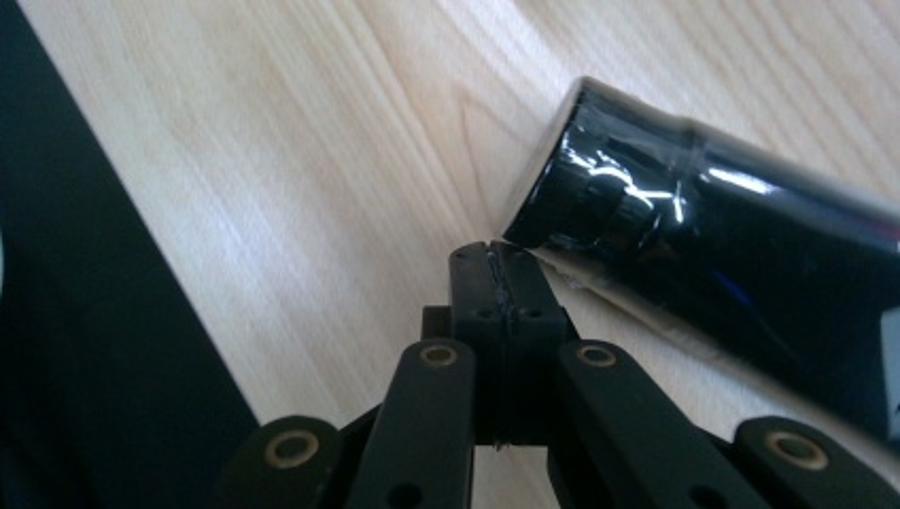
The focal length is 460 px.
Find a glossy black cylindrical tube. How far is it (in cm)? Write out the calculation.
Position in the image: (688, 225)
Endpoints: (701, 329), (786, 163)
Apparent size = sqrt((786 - 701)^2 + (329 - 163)^2) = 186 px
Physical size ≈ 4.0 cm
Distance from the camera = focal length * physical size / apparent size = 460 * 4.0 / 186 = 9.9 cm
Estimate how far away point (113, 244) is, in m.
0.144
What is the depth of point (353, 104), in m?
0.130
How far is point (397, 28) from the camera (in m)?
0.127
